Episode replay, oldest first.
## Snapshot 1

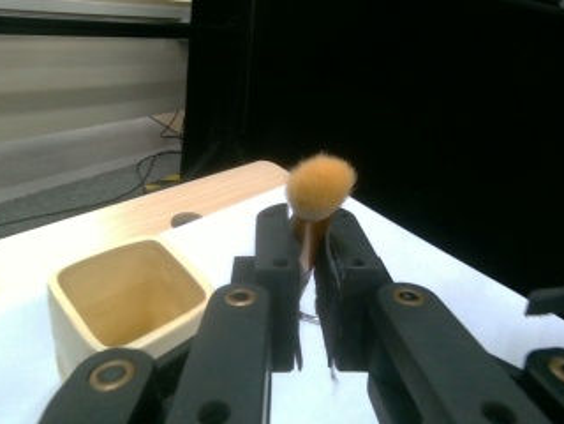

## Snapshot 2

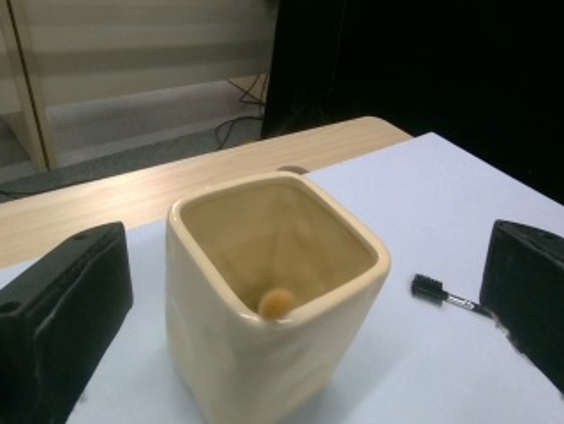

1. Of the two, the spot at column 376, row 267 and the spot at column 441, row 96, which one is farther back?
the spot at column 441, row 96
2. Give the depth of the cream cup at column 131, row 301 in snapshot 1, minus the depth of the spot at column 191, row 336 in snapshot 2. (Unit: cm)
11.4 centimetres
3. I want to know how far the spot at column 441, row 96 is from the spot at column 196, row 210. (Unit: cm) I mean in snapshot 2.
114.0 centimetres
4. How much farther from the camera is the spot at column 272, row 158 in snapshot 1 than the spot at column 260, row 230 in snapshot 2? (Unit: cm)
130.7 centimetres
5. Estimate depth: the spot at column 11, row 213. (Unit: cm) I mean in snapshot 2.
31.6 centimetres
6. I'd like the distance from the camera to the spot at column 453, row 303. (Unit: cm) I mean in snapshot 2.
31.1 centimetres
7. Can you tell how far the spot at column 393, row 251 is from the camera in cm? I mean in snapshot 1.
53.2 centimetres
